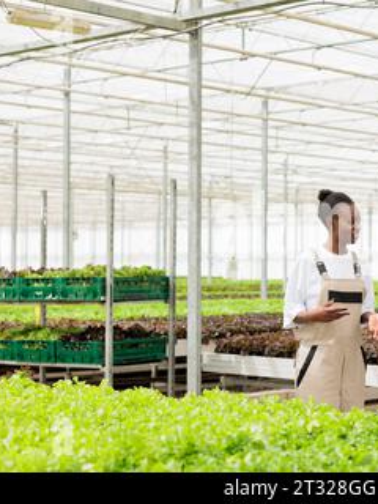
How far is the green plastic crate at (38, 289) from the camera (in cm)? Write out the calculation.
Edge pixels: (16, 289), (57, 290)
Physical size: about 30.9 cm
Size in the image = sqrt((57 - 16)^2 + (290 - 289)^2) = 41 px
Focal length: about 1060 px
Distance from the camera = focal length * physical size / size in the image = 1060 * 30.9 / 41 = 798.9 cm
